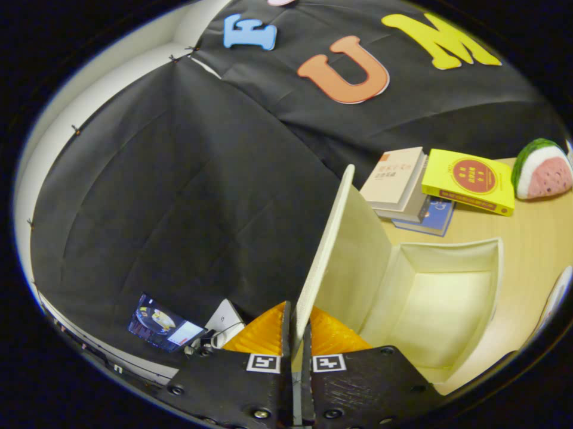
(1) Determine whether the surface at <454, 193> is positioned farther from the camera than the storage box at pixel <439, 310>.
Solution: yes
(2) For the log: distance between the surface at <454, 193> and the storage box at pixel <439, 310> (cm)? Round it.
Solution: 32
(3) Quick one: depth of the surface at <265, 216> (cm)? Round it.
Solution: 89
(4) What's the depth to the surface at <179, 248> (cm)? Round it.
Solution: 75
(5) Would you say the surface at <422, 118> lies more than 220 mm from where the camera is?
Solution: yes
